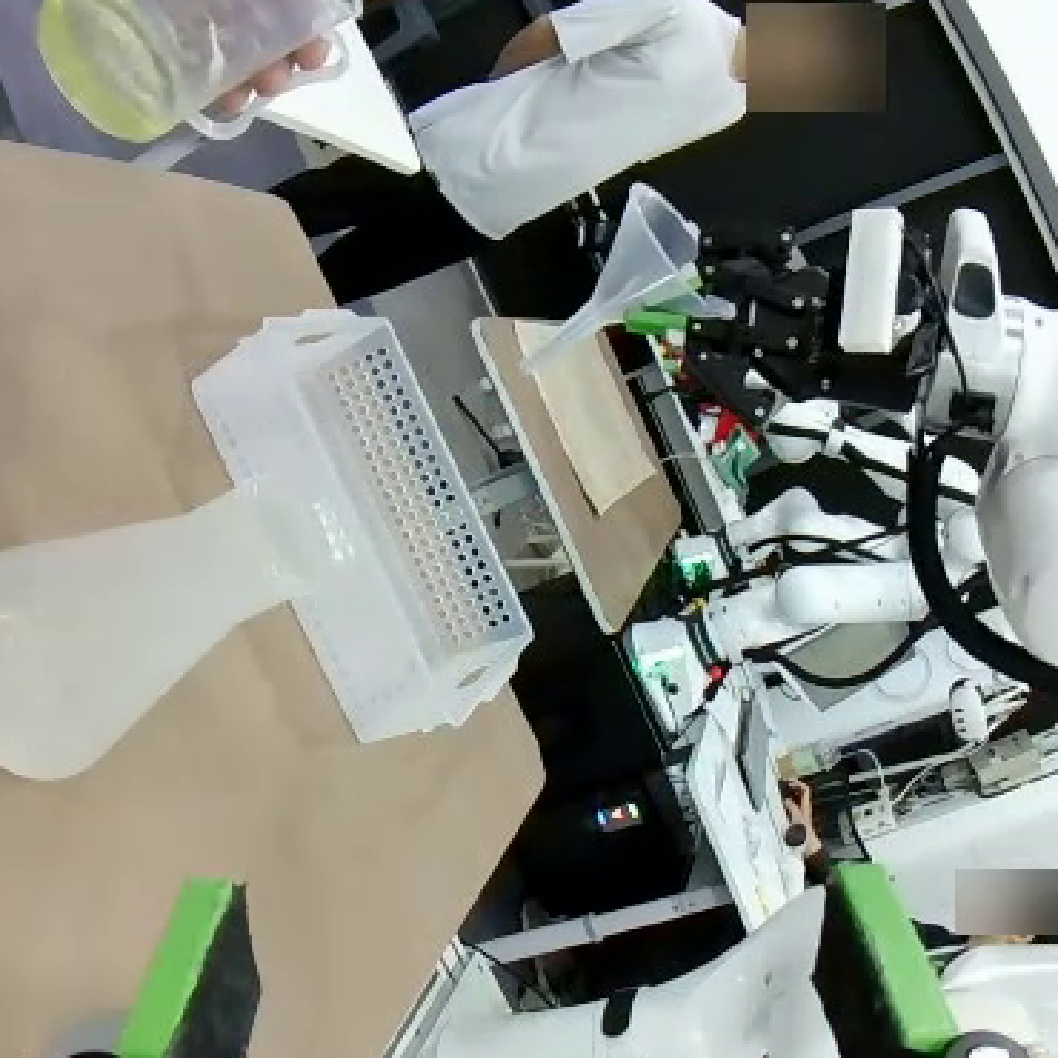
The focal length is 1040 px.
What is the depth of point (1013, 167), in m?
4.077
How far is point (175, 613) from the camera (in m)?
0.382
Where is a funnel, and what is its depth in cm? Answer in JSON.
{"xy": [656, 241], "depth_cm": 60.0}
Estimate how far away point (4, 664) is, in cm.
42.0
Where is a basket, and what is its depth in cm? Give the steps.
Pixel: (290, 421)
Edge pixels: (272, 320), (463, 720)
Apparent size = √((463 - 272)² + (720 - 320)²) = 443 px
Actual size ≈ 28.9 cm
Depth = focal length × actual size / apparent size = 1040 × 28.9 / 443 = 67.8 cm
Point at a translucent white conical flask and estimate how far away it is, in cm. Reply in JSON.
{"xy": [61, 636], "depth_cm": 43.2}
